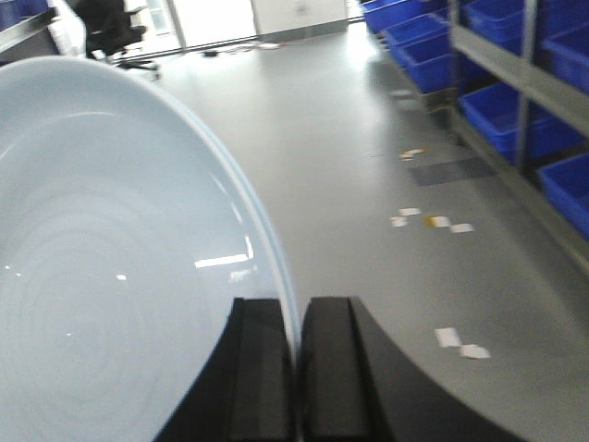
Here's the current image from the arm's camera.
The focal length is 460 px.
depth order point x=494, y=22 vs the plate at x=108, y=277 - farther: Point x=494, y=22
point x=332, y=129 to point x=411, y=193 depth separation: 0.69m
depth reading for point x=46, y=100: 0.17m
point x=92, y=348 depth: 0.17m
